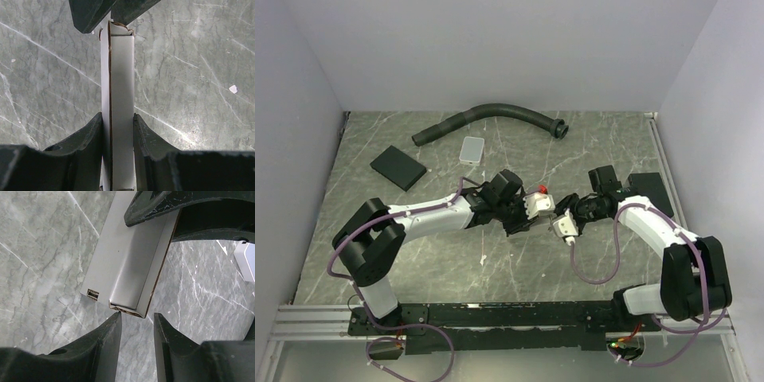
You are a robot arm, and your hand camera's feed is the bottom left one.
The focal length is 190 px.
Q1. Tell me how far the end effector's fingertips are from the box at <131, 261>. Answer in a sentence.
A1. Distance from the claw tips to the box at <131, 261> is estimated at 4.5 centimetres.

